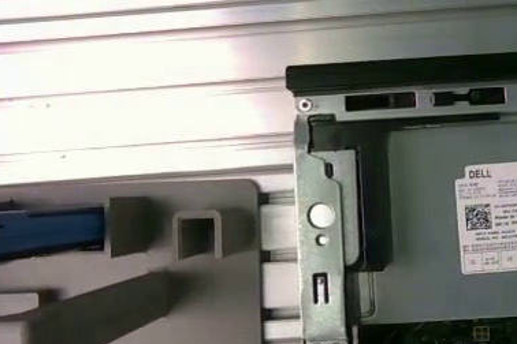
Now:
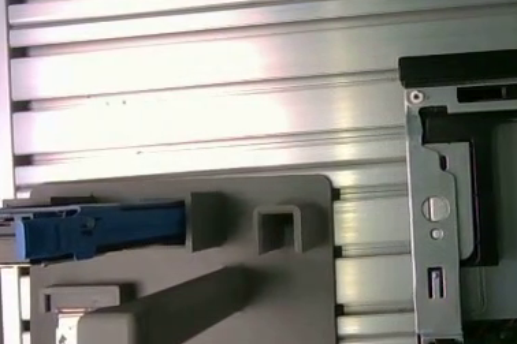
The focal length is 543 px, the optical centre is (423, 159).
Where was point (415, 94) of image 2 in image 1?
[303, 103]
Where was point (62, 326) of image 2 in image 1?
out of view
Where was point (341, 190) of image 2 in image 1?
[270, 194]
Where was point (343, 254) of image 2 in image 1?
[272, 258]
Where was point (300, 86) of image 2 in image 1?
[227, 91]
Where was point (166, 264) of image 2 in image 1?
[87, 269]
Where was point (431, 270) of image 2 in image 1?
[316, 276]
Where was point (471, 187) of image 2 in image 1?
[356, 194]
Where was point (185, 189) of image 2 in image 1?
[108, 194]
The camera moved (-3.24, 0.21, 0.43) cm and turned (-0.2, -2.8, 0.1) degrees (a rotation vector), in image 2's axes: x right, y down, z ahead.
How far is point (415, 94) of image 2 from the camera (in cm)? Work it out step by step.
Same point in image 1: (303, 103)
Lens distortion: small
With the camera's turn undone = (303, 103) rotated by (0.2, 2.8, -0.1) degrees = (330, 102)
Parallax in x = 330 - 415 = -85 px
Pixels from centre = 330 - 423 = -93 px
Depth = (focal length * move right - pixels from centre * move ahead) / parallax = (543 * (-3.24) - (-93) * 0.43) / (-85) = (-1759.32 - (-39.99)) / (-85) = -1719.33 / (-85) = 20.2 cm
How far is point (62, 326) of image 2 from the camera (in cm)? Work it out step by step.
Same point in image 1: out of view, so can't triangulate
Estimated depth ~ 36.2 cm
